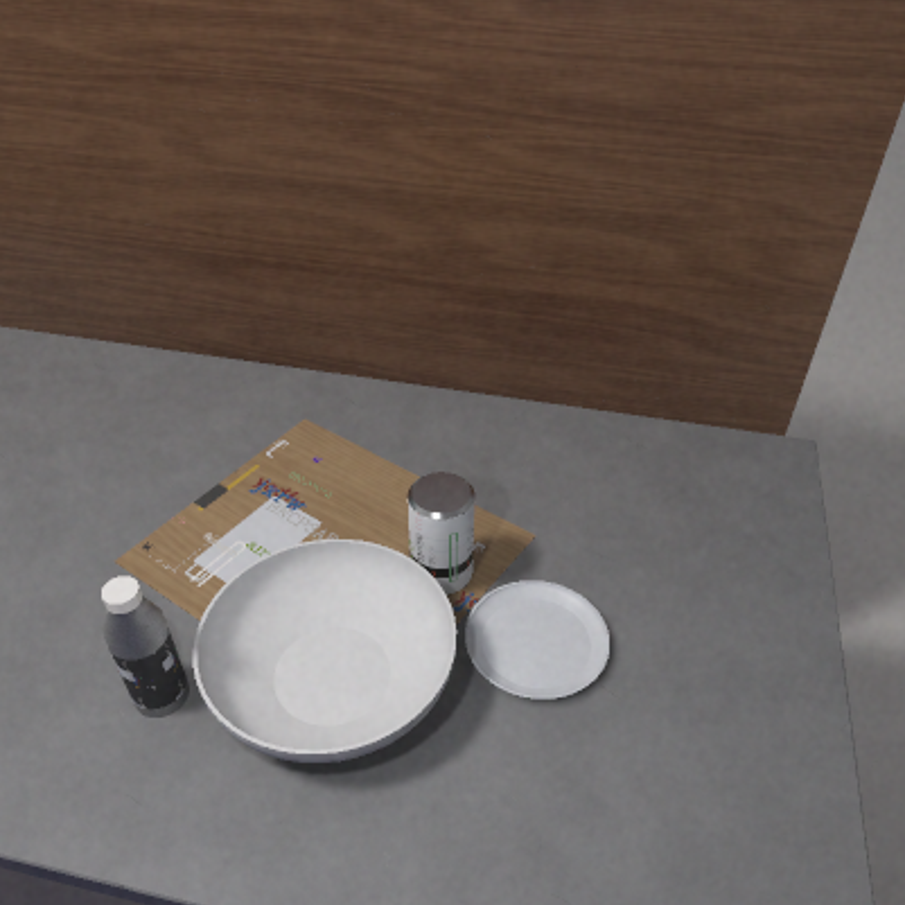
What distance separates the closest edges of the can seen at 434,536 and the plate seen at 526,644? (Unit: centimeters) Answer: ~3 centimetres.
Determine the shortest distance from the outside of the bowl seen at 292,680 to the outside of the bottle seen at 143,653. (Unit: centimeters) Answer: ~2 centimetres.
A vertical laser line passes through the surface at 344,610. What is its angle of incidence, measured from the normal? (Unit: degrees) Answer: ~26°.
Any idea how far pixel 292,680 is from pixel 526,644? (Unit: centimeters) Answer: ~23 centimetres.
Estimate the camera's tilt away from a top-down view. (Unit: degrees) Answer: ~49°.
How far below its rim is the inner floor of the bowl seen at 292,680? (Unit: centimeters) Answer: ~6 centimetres.
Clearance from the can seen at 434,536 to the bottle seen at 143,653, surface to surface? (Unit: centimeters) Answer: ~25 centimetres.
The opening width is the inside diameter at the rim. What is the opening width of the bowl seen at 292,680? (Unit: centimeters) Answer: ~23 centimetres.
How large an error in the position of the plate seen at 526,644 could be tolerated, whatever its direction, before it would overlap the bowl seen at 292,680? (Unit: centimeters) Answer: ~3 centimetres.
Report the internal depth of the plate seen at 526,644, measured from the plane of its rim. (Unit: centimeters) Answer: ~1 centimetre.
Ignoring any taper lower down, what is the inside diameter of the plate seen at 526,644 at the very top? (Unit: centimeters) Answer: ~14 centimetres.
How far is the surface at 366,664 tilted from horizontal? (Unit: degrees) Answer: ~0°.
